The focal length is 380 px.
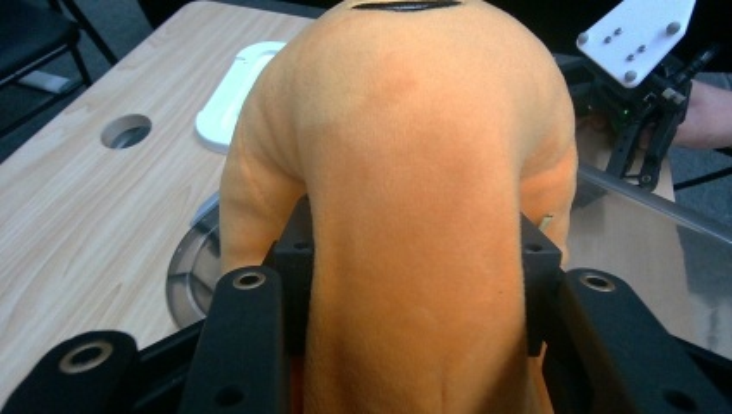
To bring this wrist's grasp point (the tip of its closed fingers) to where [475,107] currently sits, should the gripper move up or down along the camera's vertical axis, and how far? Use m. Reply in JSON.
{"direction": "up", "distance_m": 0.027}

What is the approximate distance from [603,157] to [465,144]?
11.91 inches

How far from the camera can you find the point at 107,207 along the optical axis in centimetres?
32.6

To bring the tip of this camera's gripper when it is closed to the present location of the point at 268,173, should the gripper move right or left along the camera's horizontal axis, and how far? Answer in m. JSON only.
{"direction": "left", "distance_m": 0.037}

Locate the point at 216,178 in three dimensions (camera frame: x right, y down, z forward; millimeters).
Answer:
(-137, -26, 343)

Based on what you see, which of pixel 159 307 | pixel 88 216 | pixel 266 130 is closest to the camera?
pixel 266 130

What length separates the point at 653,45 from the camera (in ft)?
0.771

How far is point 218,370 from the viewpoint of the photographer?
5.2 centimetres

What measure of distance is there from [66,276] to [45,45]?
32.69 inches

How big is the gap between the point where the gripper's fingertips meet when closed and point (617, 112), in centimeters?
26.0

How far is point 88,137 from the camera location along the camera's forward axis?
37.6 cm

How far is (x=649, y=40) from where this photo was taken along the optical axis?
236 millimetres

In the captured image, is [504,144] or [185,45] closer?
[504,144]

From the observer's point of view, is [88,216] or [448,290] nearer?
[448,290]

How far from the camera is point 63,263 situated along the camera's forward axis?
297 mm

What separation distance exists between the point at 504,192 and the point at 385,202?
0.92 inches

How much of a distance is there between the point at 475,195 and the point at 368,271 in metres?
0.025

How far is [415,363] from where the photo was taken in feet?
0.222

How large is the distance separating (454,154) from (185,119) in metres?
0.386

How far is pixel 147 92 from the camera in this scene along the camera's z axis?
413mm

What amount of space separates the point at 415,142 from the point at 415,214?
0.014 m

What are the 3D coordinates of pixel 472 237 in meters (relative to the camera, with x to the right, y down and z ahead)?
(0.020, 0.006, 0.070)

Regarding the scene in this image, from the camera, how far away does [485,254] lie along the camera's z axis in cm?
7.0

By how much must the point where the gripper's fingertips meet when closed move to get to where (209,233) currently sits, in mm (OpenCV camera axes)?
(-78, 4, 50)

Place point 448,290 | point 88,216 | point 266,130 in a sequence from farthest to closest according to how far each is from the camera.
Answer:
point 88,216, point 266,130, point 448,290

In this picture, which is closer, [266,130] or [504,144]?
[504,144]

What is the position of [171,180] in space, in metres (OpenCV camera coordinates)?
(-0.178, -0.025, 0.342)
